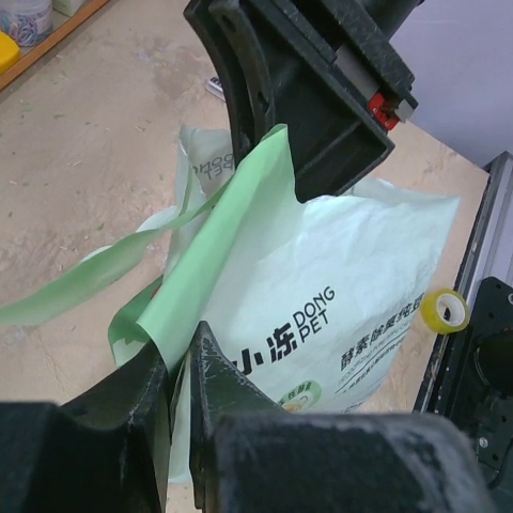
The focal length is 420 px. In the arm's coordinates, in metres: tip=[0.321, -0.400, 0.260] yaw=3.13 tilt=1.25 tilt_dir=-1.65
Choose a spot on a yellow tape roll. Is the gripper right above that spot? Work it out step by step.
Yellow tape roll: pixel (445, 310)
Spot straight below the gripper: (184, 329)
Error right in the picture: about 0.325 m
Error up in the picture: about 0.093 m
Picture right, in the arm's axes = (cos(yaw), sin(yaw)) = (cos(3.13), sin(3.13)) = (-1.000, 0.012)
Picture up, in the arm's axes = (-sin(yaw), cos(yaw)) = (-0.012, -1.000)
Move = error right * picture right + error up * picture up = 0.325 * (-1.000, 0.012) + 0.093 * (-0.012, -1.000) = (-0.326, -0.089) m
Target = tip + move = (0.321, -0.400) + (-0.326, -0.089) = (-0.005, -0.489) m
Length of the move = sqrt((-0.326)^2 + (-0.089)^2) = 0.338 m
Lined up (within 0.02 m)? 0.338 >= 0.02, so no
